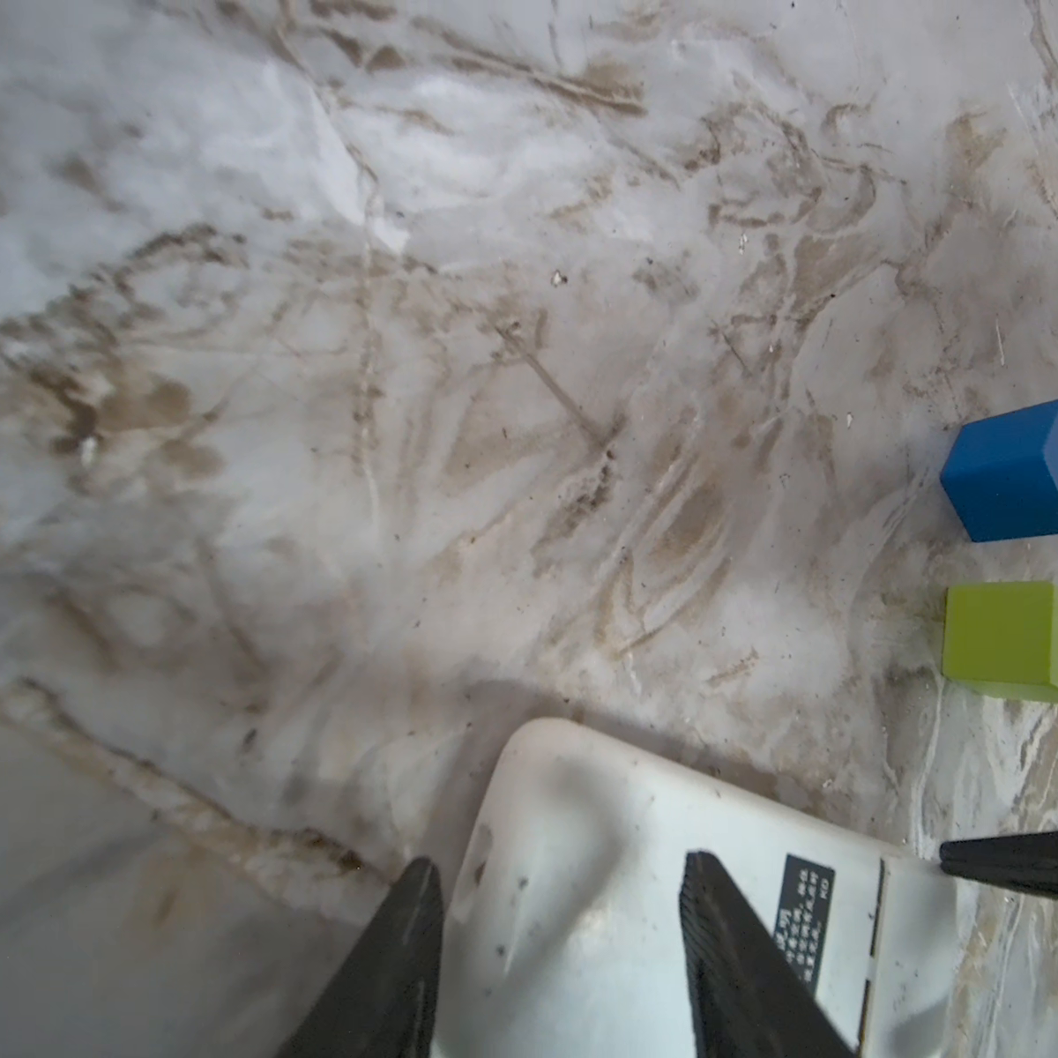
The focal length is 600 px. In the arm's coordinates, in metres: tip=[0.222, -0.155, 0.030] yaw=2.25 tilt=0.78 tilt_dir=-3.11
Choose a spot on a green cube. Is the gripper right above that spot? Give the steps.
Green cube: at (1018, 642)
Where the gripper would land: (535, 886)
Gap right in the image ≈ 0.162 m
Gap up in the image ≈ 0.038 m
Image right, in the arm's axes = (cos(yaw), sin(yaw)) = (cos(2.25), sin(2.25)) = (-0.628, 0.778)
Image up, in the arm's axes = (-sin(yaw), cos(yaw)) = (-0.778, -0.628)
Move = gap right × image right + gap up × image up = 0.162 × (-0.628, 0.778) + 0.038 × (-0.778, -0.628) = (-0.131, 0.102) m
Goal = tip + move = (0.222, -0.155) + (-0.131, 0.102) = (0.091, -0.053) m
Length of the move = √((-0.131)² + 0.102²) = 0.166 m
Lined up (within 0.02 m)? 0.166 ≥ 0.02, so no
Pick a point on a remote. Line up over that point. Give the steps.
Remote: at (586, 953)
Where the gripper would land: (535, 886)
Gap right in the image ≈ 0.010 m
Gap up in the image ≈ -0.012 m
Image right, in the arm's axes = (cos(yaw), sin(yaw)) = (cos(2.25), sin(2.25)) = (-0.628, 0.778)
Image up, in the arm's axes = (-sin(yaw), cos(yaw)) = (-0.778, -0.628)
Move = gap right × image right + gap up × image up = 0.010 × (-0.628, 0.778) + (-0.012) × (-0.778, -0.628) = (0.003, 0.015) m
Goal = tip + move = (0.222, -0.155) + (0.003, 0.015) = (0.225, -0.140) m
Length of the move = √(0.003² + 0.015²) = 0.015 m
Lined up before moving (within 0.02 m)? 0.015 < 0.02, so yes
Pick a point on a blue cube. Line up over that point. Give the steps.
Blue cube: at (1018, 473)
Where the gripper would land: (535, 886)
Gap right in the image ≈ 0.167 m
Gap up in the image ≈ 0.086 m
Image right, in the arm's axes = (cos(yaw), sin(yaw)) = (cos(2.25), sin(2.25)) = (-0.628, 0.778)
Image up, in the arm's axes = (-sin(yaw), cos(yaw)) = (-0.778, -0.628)
Move = gap right × image right + gap up × image up = 0.167 × (-0.628, 0.778) + 0.086 × (-0.778, -0.628) = (-0.172, 0.076) m
Goal = tip + move = (0.222, -0.155) + (-0.172, 0.076) = (0.050, -0.079) m
Length of the move = √((-0.172)² + 0.076²) = 0.188 m
Lined up before moving (within 0.02 m)? 0.188 ≥ 0.02, so no
